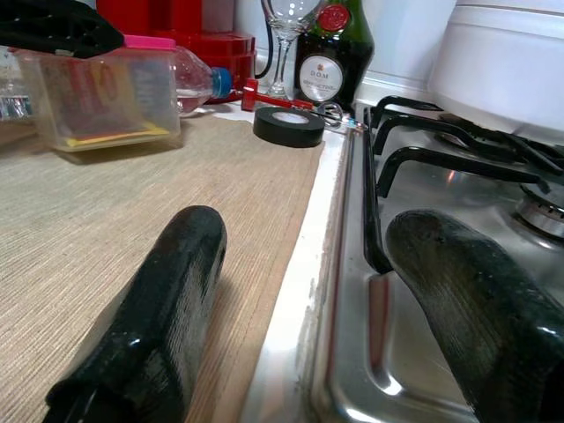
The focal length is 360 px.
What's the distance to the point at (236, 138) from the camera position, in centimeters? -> 33.2cm
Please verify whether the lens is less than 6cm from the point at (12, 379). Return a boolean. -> false
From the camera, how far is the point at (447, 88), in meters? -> 0.372m
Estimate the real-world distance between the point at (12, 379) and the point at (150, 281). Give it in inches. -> 3.1in
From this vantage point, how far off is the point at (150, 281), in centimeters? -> 6.4cm
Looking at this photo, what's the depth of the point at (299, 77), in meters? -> 0.473m
